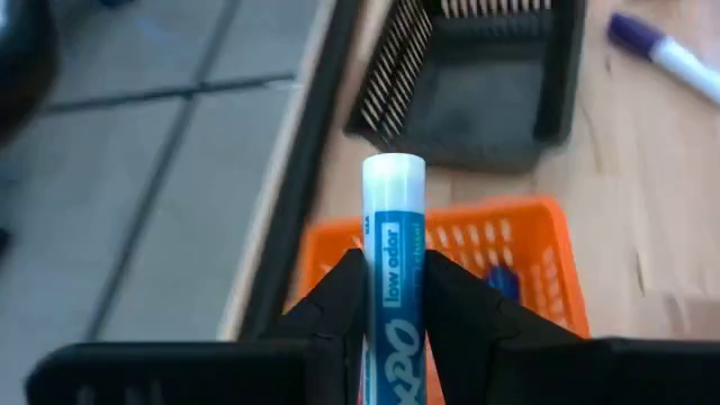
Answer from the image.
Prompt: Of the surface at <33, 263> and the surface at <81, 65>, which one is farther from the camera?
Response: The surface at <81, 65>

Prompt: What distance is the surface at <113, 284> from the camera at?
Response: 5.1 feet

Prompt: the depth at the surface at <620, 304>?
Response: 0.5 feet

